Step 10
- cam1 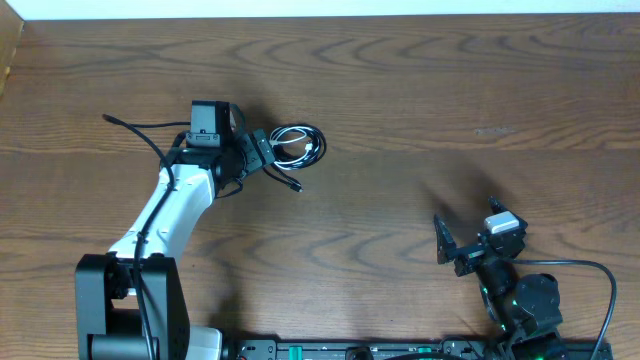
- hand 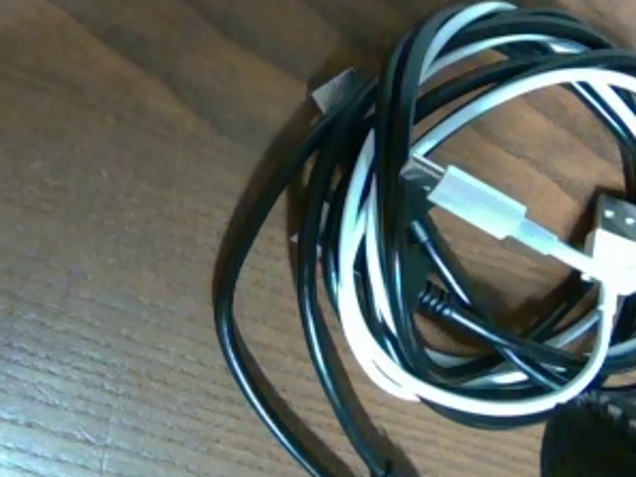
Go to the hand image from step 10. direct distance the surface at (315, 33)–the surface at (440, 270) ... 2.6 in
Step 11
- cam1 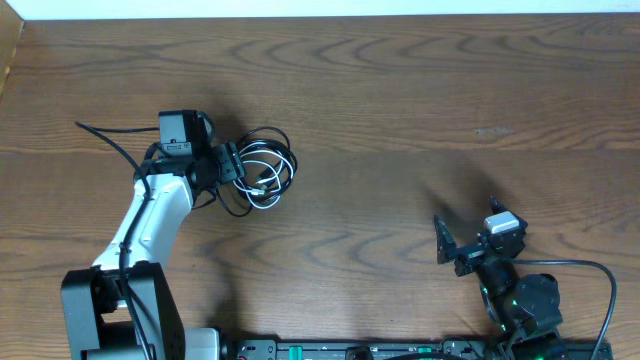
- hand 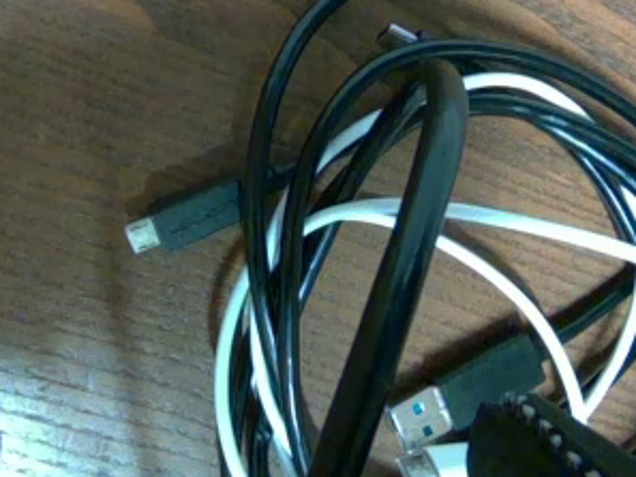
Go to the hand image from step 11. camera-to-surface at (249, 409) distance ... 6.3 in
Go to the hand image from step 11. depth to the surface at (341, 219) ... 6.2 in
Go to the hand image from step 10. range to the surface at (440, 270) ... 6.9 in
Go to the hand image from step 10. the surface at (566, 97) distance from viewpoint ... 7.7 in
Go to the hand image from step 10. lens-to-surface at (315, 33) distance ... 6.4 in
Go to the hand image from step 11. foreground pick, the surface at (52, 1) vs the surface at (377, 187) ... The surface at (52, 1)
